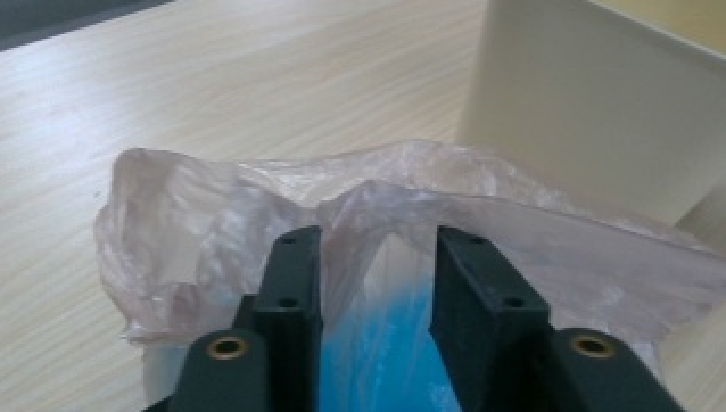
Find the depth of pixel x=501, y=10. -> approximately 25.9 centimeters
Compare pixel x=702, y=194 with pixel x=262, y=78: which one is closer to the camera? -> pixel x=702, y=194
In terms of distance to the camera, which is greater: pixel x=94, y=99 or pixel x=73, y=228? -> pixel x=94, y=99
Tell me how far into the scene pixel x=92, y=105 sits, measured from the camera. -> approximately 36.5 centimeters
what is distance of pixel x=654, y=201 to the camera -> approximately 26.3 centimeters
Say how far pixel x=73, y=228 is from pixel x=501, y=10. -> approximately 27.3 centimeters
